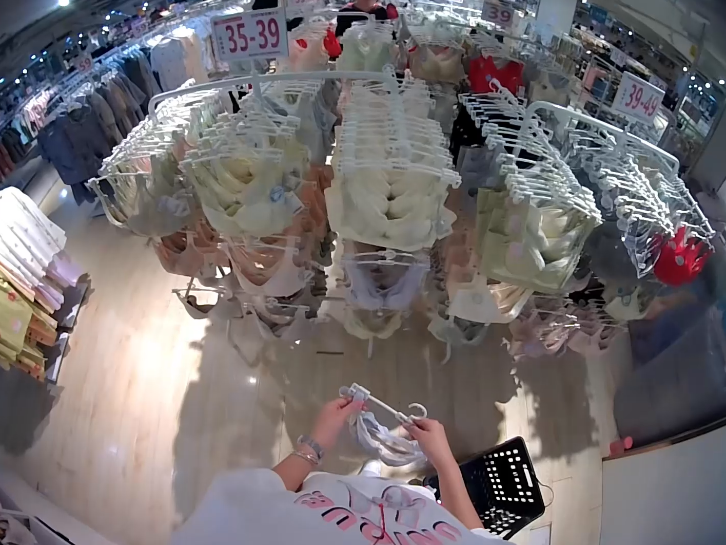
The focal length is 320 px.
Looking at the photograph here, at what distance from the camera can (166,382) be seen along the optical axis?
1.434 m

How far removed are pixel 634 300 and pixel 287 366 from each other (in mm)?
1688

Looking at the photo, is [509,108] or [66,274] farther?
[66,274]

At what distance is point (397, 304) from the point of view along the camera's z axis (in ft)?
3.255

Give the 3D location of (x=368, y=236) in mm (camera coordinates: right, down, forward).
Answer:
(13, -87, 771)

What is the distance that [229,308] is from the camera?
1292mm

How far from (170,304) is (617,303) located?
7.975 ft

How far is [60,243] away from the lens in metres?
1.258

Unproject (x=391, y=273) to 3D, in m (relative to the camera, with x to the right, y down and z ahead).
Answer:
(0.090, 0.004, 1.006)

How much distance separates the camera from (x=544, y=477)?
1.174m

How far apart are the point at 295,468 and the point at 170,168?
87.0 centimetres

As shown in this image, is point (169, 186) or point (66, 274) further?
point (66, 274)

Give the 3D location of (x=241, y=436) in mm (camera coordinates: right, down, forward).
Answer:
(-620, 834, 1372)

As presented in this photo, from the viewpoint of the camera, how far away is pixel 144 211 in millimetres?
737

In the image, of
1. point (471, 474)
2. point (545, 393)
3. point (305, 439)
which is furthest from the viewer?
point (545, 393)

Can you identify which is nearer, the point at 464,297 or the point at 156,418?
the point at 464,297

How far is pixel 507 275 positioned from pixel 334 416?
54.2 cm

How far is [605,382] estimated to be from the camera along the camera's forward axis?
142.8cm

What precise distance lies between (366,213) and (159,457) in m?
1.596

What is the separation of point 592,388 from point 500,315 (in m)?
1.203

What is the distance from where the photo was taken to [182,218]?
81.8 centimetres

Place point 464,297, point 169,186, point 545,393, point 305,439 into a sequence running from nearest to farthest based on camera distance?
point 305,439 → point 169,186 → point 464,297 → point 545,393

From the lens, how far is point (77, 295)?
61.78 inches
